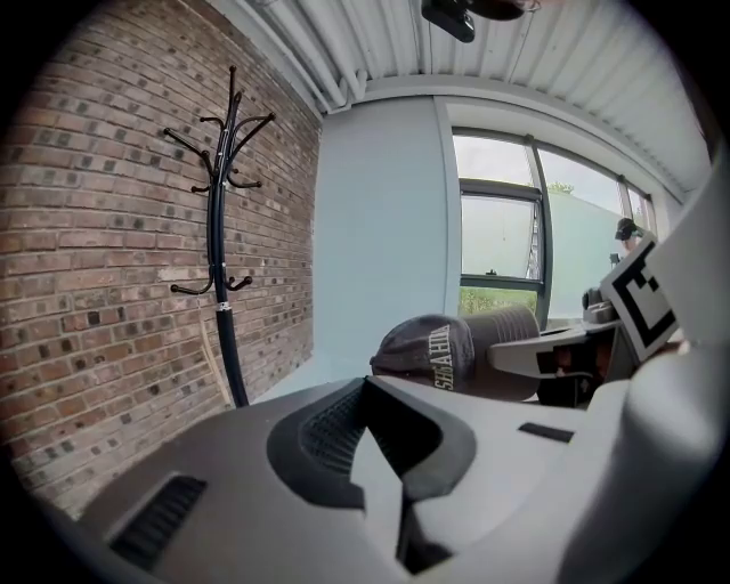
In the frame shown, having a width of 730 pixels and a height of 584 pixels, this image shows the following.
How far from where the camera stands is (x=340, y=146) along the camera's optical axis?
4.259 ft

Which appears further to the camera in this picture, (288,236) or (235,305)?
(288,236)

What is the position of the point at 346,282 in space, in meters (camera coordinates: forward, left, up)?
(1.417, 0.163, 0.090)

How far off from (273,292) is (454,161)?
1.665 metres

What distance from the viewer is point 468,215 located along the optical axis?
150.5 cm

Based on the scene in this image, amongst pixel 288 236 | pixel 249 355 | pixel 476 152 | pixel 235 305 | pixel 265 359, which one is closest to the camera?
pixel 235 305

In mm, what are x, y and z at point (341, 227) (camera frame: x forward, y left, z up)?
(1375, 202, 546)

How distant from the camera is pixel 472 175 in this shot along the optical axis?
1348 millimetres

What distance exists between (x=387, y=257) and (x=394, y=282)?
201 millimetres

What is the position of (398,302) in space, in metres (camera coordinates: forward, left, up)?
(1.326, -0.254, -0.076)

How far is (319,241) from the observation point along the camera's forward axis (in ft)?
4.718

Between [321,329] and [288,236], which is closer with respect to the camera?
[288,236]

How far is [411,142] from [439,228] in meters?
0.801

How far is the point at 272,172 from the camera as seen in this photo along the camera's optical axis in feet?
2.931

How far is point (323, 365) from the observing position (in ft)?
5.111

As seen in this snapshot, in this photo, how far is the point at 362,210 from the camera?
1317 millimetres

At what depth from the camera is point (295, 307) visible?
1.290 m

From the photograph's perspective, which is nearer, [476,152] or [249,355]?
[249,355]

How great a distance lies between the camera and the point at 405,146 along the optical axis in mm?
1164

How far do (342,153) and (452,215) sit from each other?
1098mm

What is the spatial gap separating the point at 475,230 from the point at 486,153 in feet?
2.813

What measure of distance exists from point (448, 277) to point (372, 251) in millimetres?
616

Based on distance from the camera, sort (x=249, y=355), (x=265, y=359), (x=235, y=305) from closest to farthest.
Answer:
(x=235, y=305) → (x=249, y=355) → (x=265, y=359)
